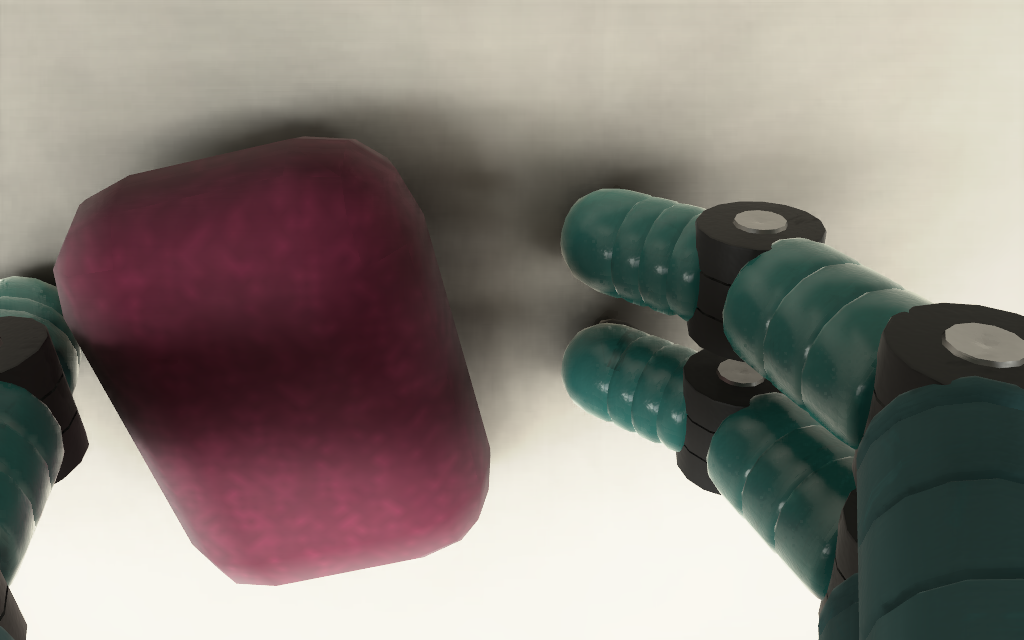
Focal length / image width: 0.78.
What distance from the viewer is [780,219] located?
4.06 inches

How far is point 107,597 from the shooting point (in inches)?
6.42

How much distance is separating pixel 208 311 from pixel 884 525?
3.03 inches

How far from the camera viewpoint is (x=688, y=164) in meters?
0.125

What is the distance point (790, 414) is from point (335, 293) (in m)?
0.060

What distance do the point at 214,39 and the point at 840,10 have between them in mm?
88

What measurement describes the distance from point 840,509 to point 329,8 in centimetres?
9.1

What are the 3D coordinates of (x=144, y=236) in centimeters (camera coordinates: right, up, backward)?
(-4.5, 1.0, -9.8)

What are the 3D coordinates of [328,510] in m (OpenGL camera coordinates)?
(-0.026, -0.027, -0.116)

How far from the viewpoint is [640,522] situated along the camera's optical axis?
16.1cm

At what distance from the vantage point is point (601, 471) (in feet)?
0.506

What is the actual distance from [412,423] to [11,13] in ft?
0.253

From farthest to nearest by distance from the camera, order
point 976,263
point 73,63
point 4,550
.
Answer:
point 976,263 → point 73,63 → point 4,550

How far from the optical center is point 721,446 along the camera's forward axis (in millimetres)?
108

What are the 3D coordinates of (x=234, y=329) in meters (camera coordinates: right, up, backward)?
(-0.034, -0.001, -0.100)

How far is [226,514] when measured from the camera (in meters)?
0.115

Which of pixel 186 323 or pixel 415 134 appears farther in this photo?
pixel 415 134

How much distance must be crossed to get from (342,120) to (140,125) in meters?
0.029

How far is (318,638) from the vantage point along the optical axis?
173 mm

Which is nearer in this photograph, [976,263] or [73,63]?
[73,63]

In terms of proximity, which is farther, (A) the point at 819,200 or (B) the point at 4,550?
(A) the point at 819,200

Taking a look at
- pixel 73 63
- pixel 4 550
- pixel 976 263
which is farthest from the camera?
pixel 976 263

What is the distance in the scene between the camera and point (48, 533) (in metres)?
0.154
